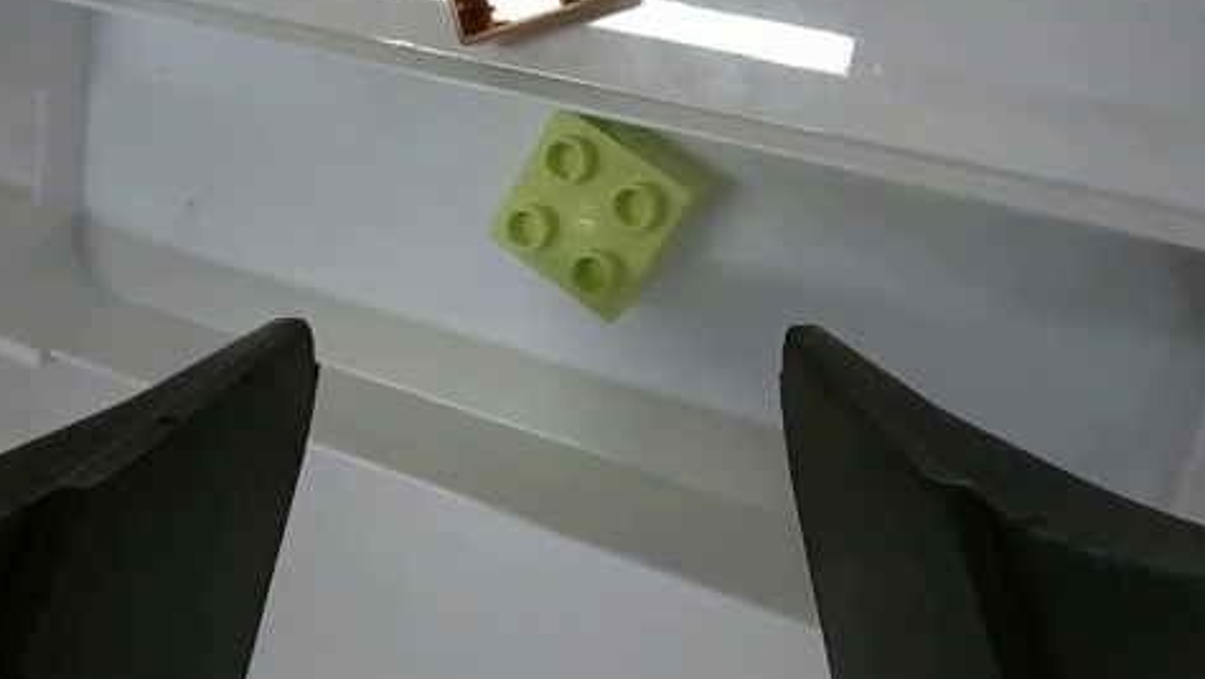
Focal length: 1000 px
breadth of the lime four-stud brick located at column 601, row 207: 3.2 centimetres.
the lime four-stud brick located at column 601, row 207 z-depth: 19.2 centimetres.
